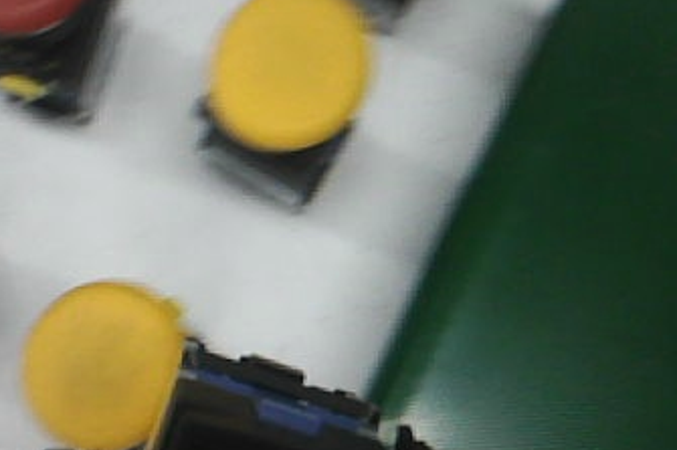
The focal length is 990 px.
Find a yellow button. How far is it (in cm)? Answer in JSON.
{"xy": [294, 57], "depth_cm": 23.1}
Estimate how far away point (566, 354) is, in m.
0.23
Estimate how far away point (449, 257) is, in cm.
23.4
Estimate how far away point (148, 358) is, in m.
0.22
